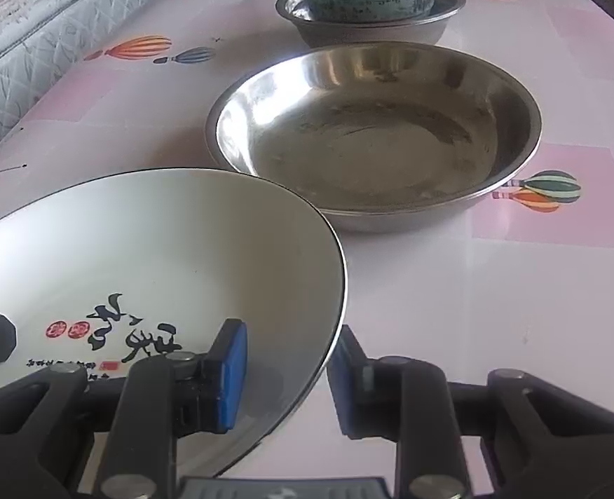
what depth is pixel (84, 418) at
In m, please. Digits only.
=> 0.081
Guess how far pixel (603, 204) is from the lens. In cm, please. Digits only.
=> 26.8
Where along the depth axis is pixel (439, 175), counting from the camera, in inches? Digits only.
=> 11.7
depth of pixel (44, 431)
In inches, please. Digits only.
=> 2.6
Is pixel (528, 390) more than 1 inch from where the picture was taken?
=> Yep
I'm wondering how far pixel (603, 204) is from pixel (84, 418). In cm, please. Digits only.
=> 28.4
